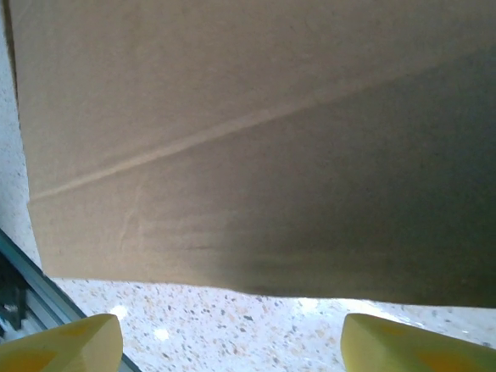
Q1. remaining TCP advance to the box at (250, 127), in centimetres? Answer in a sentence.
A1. The approach-axis offset between the TCP and the box at (250, 127) is 9.4cm.

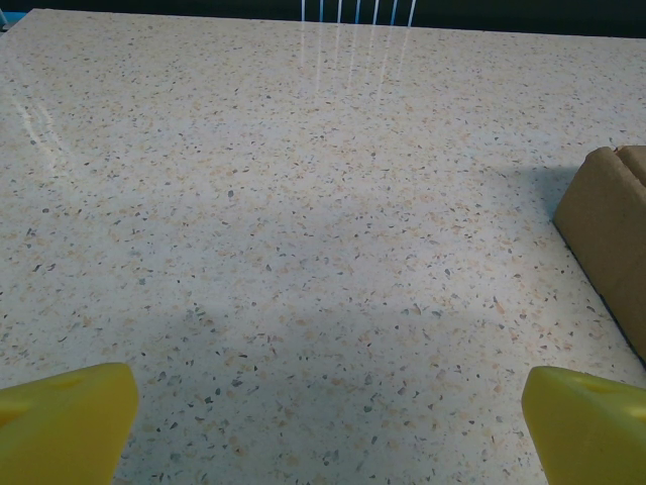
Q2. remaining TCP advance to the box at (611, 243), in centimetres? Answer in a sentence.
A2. The approach-axis offset between the TCP and the box at (611, 243) is 9.8cm.

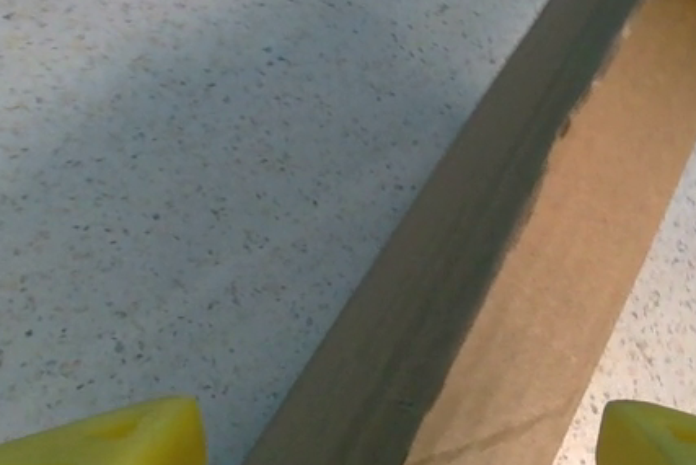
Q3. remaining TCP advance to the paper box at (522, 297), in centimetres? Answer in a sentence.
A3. The approach-axis offset between the TCP and the paper box at (522, 297) is 5.5cm.

